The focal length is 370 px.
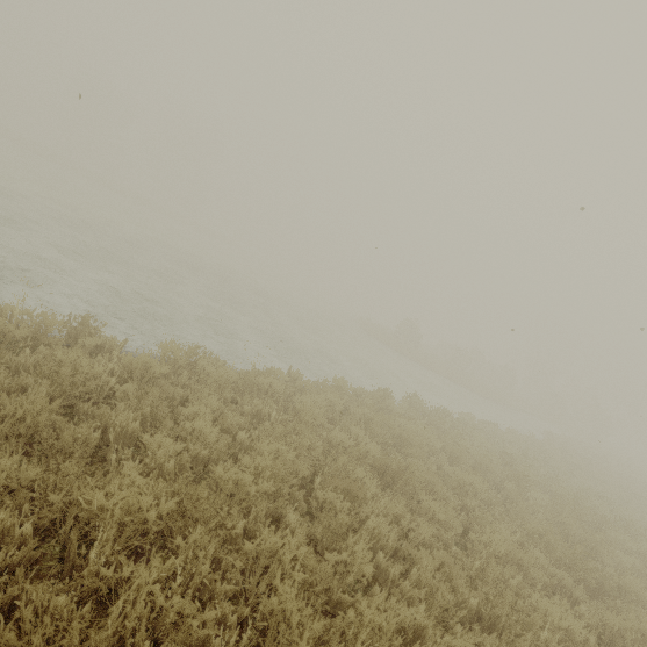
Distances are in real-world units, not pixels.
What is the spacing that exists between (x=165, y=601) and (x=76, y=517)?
1.23 metres

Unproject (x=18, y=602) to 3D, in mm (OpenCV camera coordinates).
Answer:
(-1829, 1682, 2238)

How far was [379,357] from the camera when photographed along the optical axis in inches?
900

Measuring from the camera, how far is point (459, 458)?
8.84m

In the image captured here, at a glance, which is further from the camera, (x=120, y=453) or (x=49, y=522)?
(x=120, y=453)

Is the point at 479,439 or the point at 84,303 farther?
the point at 479,439

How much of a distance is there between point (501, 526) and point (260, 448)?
4.47m

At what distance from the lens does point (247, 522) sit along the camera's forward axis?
402cm

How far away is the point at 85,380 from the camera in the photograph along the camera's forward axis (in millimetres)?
4984

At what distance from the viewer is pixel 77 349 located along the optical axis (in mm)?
4978

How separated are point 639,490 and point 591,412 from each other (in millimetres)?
25106

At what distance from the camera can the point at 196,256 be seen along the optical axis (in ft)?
87.7

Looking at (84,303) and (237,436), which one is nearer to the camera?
(237,436)

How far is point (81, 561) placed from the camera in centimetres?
279

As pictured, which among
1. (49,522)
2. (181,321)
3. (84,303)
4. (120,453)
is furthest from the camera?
(181,321)

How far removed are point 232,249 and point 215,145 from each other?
20223 mm

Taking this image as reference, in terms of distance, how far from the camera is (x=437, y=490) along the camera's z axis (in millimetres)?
6694

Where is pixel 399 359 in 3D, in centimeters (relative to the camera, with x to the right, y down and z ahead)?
(543, 264, 2611)

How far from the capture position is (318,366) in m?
13.4

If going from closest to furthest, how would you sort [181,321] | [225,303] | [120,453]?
[120,453], [181,321], [225,303]

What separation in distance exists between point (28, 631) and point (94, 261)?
12.7 m
